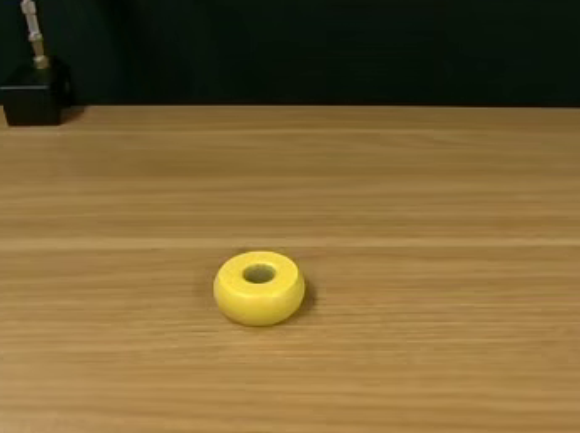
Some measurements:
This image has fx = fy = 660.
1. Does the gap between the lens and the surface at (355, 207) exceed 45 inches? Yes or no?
No.
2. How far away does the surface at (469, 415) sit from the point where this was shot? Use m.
0.290
